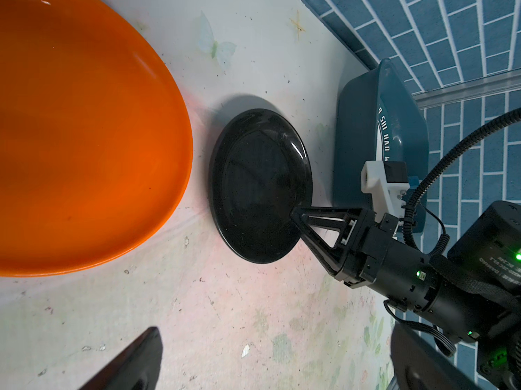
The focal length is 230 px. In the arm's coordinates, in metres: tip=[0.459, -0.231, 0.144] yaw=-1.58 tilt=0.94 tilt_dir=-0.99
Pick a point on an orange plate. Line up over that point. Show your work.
Orange plate: pixel (58, 135)
Where the gripper would land: (151, 267)
Gap right in the image ≈ -0.053 m
Gap up in the image ≈ 0.086 m
Image right, in the arm's axes = (cos(yaw), sin(yaw)) = (cos(-1.58), sin(-1.58)) = (-0.009, -1.000)
Image up, in the arm's axes = (-sin(yaw), cos(yaw)) = (1.000, -0.009)
Move = gap right * image right + gap up * image up = -0.053 * (-0.009, -1.000) + 0.086 * (1.000, -0.009) = (0.086, 0.052) m
Target = tip + move = (0.459, -0.231) + (0.086, 0.052) = (0.545, -0.179) m
Distance to move = sqrt(0.086^2 + 0.052^2) = 0.100 m
Lined up before the move (within 0.02 m)? 0.100 >= 0.02, so no
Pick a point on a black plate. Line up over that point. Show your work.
Black plate: pixel (257, 182)
Where the gripper would land: (151, 267)
Gap right in the image ≈ 0.103 m
Gap up in the image ≈ 0.064 m
Image right, in the arm's axes = (cos(yaw), sin(yaw)) = (cos(-1.58), sin(-1.58)) = (-0.009, -1.000)
Image up, in the arm's axes = (-sin(yaw), cos(yaw)) = (1.000, -0.009)
Move = gap right * image right + gap up * image up = 0.103 * (-0.009, -1.000) + 0.064 * (1.000, -0.009) = (0.063, -0.104) m
Target = tip + move = (0.459, -0.231) + (0.063, -0.104) = (0.522, -0.335) m
Distance to move = sqrt(0.063^2 + (-0.104)^2) = 0.122 m
Lined up before the move (within 0.02 m)? 0.122 >= 0.02, so no
